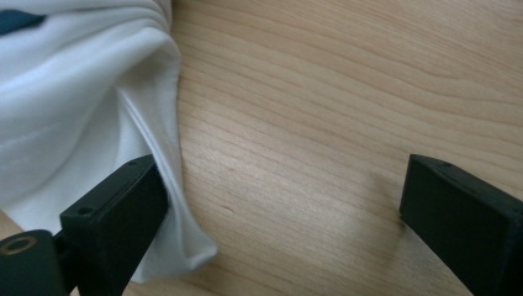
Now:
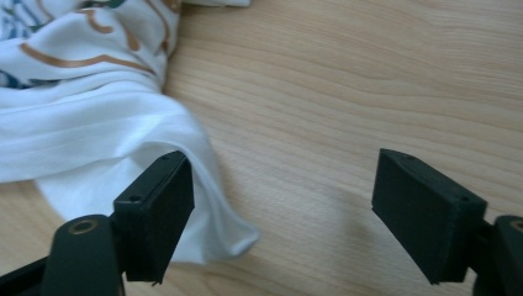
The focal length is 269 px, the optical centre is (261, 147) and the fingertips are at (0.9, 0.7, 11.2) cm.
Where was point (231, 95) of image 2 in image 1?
[265, 83]
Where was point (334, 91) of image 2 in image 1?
[394, 89]
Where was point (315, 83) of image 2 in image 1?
[370, 76]
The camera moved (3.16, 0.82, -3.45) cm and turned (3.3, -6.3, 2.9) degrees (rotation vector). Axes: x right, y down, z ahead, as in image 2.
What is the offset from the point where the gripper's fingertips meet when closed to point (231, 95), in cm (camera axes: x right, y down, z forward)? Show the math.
In image 1: (265, 83)
Lens distortion: small
With the camera's turn undone = (265, 83) rotated by (-3.3, 6.3, -2.9) degrees = (292, 98)
Disparity in x = 292 - 231 = 61 px
Pixels from centre = 292 - 261 = 31 px
Depth = (focal length * move right - pixels from centre * move ahead) / disparity = (269 * 3.16 - 31 * (-3.45)) / 61 = (850.04 - (-106.95)) / 61 = 956.99 / 61 = 15.7 cm
Right of the camera = (x - centre x) * depth / focal length = (231 - 261) * 15.7 / 269 = -1.8 cm
Down from the camera = (y - centre y) * depth / focal length = (95 - 147) * 15.7 / 269 = -3.0 cm
From the fingertips = (right, down, depth) - fingertips = (-1.8, -3.0, 15.7) - (0.9, 0.7, 11.2) = (-2.7, -3.7, 4.5) cm
Is that point where the fingertips would close? no
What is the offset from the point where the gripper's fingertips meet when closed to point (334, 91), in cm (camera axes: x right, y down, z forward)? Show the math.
In image 1: (394, 89)
Lens distortion: small
With the camera's turn undone = (394, 89) rotated by (-3.3, 6.3, -2.9) degrees = (428, 94)
Disparity in x = 428 - 334 = 94 px
Pixels from centre = 428 - 261 = 167 px
Depth = (focal length * move right - pixels from centre * move ahead) / disparity = (269 * 3.16 - 167 * (-3.45)) / 94 = (850.04 - (-576.15)) / 94 = 1426.19 / 94 = 15.2 cm
Right of the camera = (x - centre x) * depth / focal length = (334 - 261) * 15.2 / 269 = 4.1 cm
Down from the camera = (y - centre y) * depth / focal length = (91 - 147) * 15.2 / 269 = -3.2 cm
From the fingertips = (right, down, depth) - fingertips = (4.1, -3.2, 15.2) - (0.9, 0.7, 11.2) = (3.2, -3.9, 4.0) cm
Is that point where the fingertips would close? no
